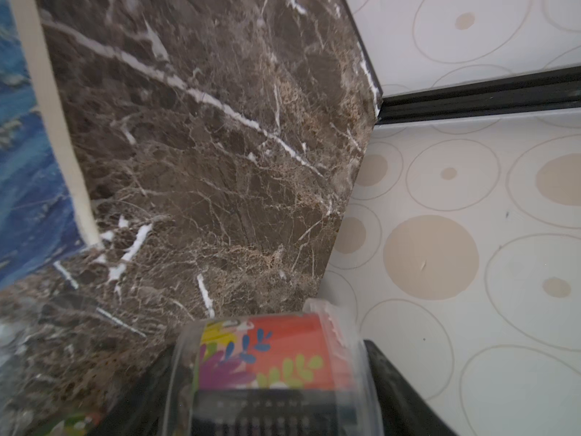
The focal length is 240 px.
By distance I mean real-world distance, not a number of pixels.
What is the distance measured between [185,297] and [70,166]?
0.366 feet

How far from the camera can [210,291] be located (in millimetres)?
197

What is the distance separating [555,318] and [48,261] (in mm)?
398

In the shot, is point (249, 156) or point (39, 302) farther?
point (249, 156)

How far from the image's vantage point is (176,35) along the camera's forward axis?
0.15 meters

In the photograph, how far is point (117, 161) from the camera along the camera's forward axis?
0.440 ft

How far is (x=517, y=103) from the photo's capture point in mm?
328

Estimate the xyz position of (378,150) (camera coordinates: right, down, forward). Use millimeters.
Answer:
(147, -106, 428)

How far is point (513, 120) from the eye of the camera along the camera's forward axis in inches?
13.39

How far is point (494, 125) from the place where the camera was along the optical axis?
35.0 cm

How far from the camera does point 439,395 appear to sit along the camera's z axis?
28.0cm

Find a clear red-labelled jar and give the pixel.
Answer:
[276,351]

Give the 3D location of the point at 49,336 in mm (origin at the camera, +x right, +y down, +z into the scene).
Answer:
(-133, 61, 122)

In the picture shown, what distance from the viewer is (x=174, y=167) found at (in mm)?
160

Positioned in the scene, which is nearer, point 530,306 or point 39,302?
point 39,302

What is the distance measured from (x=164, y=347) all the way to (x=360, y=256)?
0.29m

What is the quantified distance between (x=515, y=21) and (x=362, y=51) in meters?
0.15

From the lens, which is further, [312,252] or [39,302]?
[312,252]
